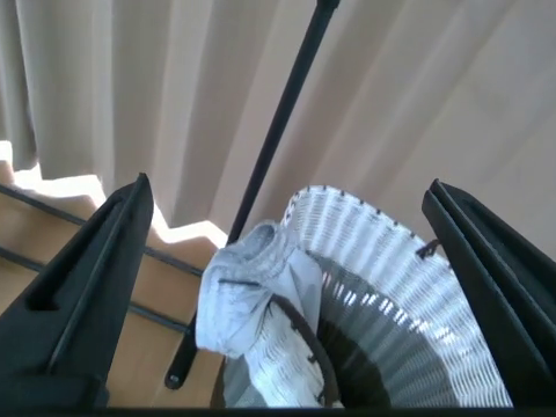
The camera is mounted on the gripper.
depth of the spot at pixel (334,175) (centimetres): 85.1
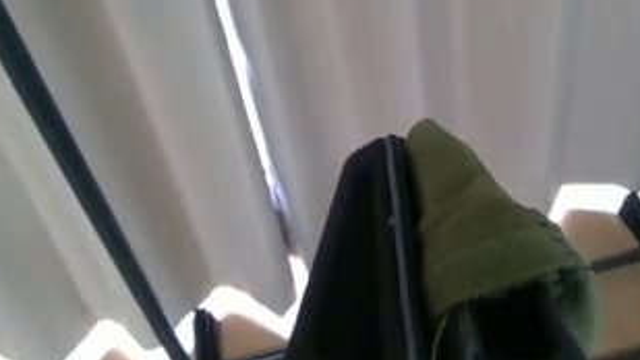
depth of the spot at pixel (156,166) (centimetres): 93.2
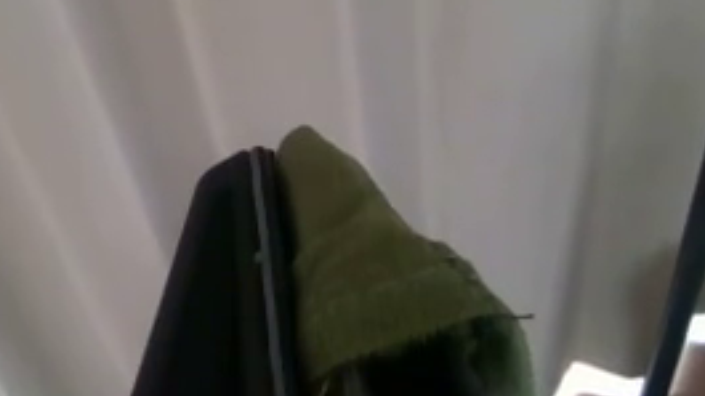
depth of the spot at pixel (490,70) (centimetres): 81.7
